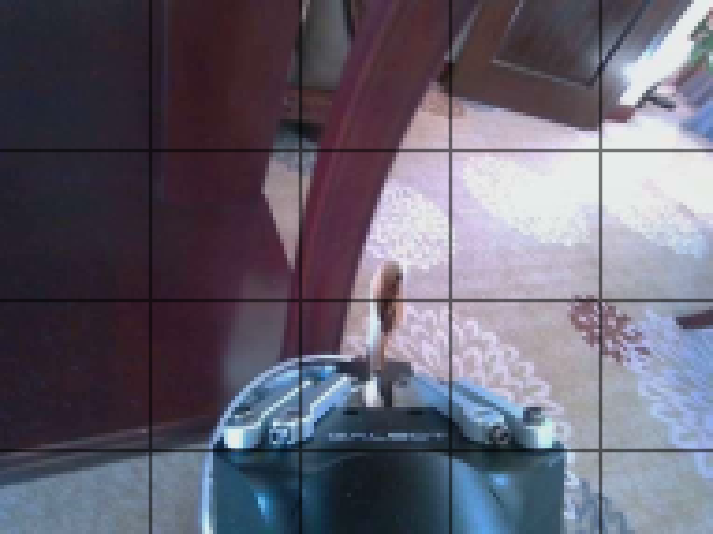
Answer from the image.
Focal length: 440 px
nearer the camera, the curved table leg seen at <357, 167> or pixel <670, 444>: the curved table leg seen at <357, 167>
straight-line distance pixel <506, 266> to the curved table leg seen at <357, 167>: 76.0 centimetres
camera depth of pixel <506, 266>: 107.2 centimetres
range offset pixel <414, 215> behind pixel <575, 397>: 26.0 centimetres
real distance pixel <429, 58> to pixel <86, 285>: 55.3 centimetres
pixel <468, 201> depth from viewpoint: 123.3 centimetres
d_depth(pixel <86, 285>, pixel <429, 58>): 26.7 centimetres
